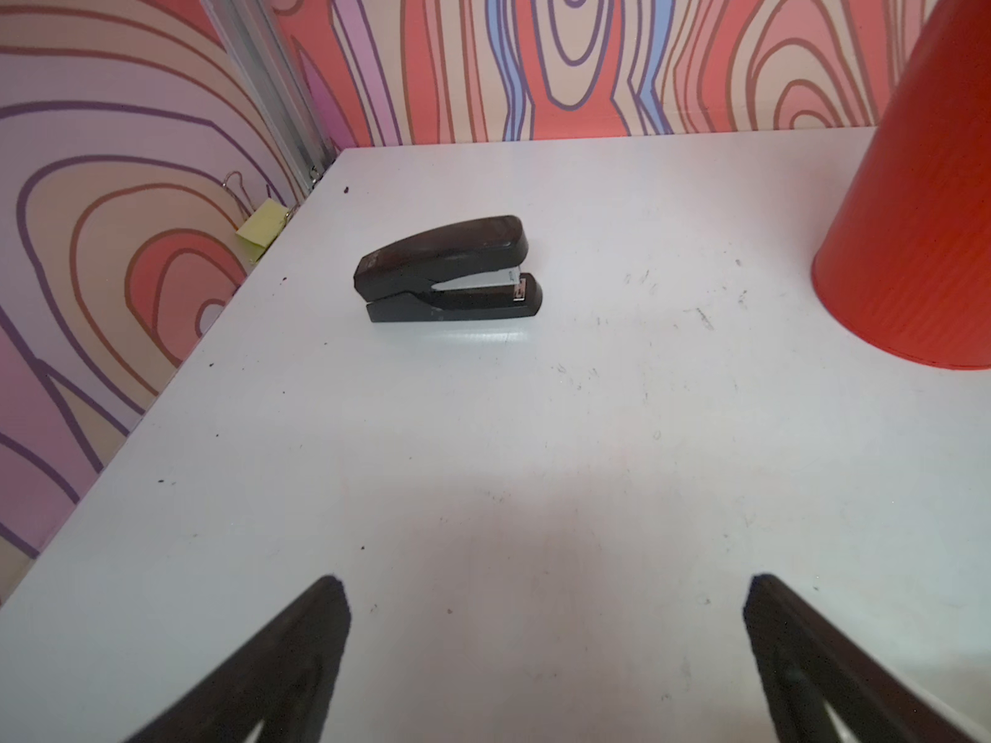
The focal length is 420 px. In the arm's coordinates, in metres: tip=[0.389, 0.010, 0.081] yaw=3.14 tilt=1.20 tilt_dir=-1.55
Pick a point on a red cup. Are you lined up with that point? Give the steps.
Red cup: at (990, 192)
Spot straight below the gripper: (555, 657)
Offset right in the image ≈ 0.171 m
Offset up in the image ≈ 0.124 m
Image right, in the arm's axes = (cos(yaw), sin(yaw)) = (cos(3.14), sin(3.14)) = (-1.000, 0.002)
Image up, in the arm's axes = (-sin(yaw), cos(yaw)) = (-0.002, -1.000)
Move = offset right * image right + offset up * image up = 0.171 * (-1.000, 0.002) + 0.124 * (-0.002, -1.000) = (-0.171, -0.124) m
New position = tip + move = (0.389, 0.010) + (-0.171, -0.124) = (0.218, -0.114) m
Distance to move = sqrt((-0.171)^2 + (-0.124)^2) = 0.211 m
Lined up (within 0.02 m)? 0.211 >= 0.02, so no
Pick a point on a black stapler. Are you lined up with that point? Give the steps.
Black stapler: at (446, 270)
Spot straight below the gripper: (555, 657)
Offset right in the image ≈ -0.055 m
Offset up in the image ≈ 0.164 m
Image right, in the arm's axes = (cos(yaw), sin(yaw)) = (cos(3.14), sin(3.14)) = (-1.000, 0.002)
Image up, in the arm's axes = (-sin(yaw), cos(yaw)) = (-0.002, -1.000)
Move = offset right * image right + offset up * image up = -0.055 * (-1.000, 0.002) + 0.164 * (-0.002, -1.000) = (0.055, -0.164) m
New position = tip + move = (0.389, 0.010) + (0.055, -0.164) = (0.444, -0.154) m
Distance to move = sqrt(0.055^2 + (-0.164)^2) = 0.173 m
Lined up (within 0.02 m)? 0.173 >= 0.02, so no
